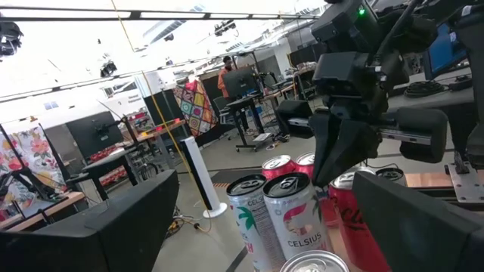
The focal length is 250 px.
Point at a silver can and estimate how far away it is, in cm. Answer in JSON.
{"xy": [291, 200], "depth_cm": 25.1}
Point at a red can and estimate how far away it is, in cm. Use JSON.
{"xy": [280, 165], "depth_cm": 42.6}
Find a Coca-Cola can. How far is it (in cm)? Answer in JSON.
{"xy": [305, 161], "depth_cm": 40.2}
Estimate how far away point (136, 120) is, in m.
5.037
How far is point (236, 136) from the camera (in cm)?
569.0
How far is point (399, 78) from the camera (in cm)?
31.8
